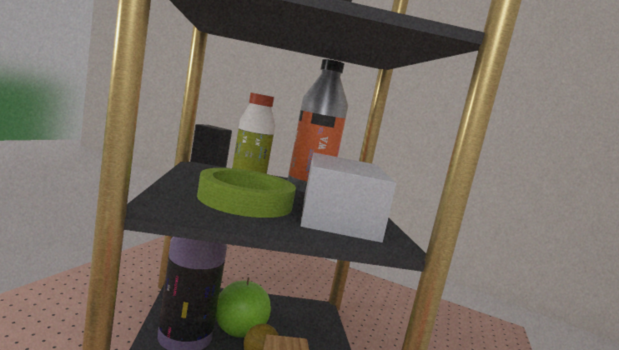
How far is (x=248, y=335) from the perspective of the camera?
43.8 centimetres

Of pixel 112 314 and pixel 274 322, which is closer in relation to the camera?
pixel 112 314

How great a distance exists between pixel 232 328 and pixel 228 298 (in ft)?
0.115

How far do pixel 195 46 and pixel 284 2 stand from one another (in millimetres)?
272

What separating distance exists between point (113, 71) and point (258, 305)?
32.1cm

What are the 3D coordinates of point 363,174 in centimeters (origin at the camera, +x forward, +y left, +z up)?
(35.3, -5.0, 0.1)

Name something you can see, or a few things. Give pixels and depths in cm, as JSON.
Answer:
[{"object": "bottle", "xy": [319, 122], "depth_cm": 47.8}, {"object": "ball", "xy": [257, 341], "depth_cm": 42.8}]

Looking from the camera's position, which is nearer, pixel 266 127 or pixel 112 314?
pixel 112 314

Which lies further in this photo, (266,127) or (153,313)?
(153,313)

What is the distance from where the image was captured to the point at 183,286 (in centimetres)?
41.7

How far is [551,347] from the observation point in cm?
208.7

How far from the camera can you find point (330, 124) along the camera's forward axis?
0.480 metres

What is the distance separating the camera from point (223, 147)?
2.287m

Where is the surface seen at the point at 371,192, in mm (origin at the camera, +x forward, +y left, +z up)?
(345, -56, -16)

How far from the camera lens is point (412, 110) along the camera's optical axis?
2.737 meters

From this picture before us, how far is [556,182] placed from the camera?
237.3cm

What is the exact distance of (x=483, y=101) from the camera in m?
0.294
